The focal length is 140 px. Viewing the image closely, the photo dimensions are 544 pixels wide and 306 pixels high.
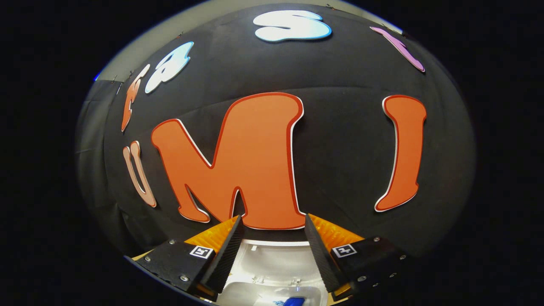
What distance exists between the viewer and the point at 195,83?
21.0 cm

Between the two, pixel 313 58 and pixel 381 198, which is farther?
pixel 381 198

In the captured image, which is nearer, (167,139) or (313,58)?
(313,58)

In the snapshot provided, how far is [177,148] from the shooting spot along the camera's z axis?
0.230 meters

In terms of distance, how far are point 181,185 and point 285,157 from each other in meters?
0.247

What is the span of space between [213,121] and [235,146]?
0.222ft

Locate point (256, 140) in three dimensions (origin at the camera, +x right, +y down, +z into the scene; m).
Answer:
(-0.026, -0.028, 0.208)

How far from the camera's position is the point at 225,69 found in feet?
0.646

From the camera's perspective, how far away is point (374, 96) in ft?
0.549

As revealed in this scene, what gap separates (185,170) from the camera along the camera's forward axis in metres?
0.240

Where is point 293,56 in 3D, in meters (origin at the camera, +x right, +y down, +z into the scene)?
(0.036, -0.202, 0.176)

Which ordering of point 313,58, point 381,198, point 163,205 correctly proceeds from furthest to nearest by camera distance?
point 163,205 → point 381,198 → point 313,58

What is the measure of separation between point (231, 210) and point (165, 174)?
7.91 inches

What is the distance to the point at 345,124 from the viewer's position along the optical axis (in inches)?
7.49

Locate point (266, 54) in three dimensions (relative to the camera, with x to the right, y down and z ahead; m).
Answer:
(-0.013, -0.214, 0.181)

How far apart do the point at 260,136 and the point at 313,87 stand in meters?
0.124

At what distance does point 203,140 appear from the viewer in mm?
223

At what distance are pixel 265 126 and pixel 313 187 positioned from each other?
5.50 inches

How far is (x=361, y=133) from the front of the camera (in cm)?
18.9

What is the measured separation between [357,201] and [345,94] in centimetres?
22.8

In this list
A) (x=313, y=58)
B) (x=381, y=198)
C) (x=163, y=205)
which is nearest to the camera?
(x=313, y=58)

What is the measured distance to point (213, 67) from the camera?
0.650 feet

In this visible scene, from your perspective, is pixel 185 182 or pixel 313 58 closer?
pixel 313 58
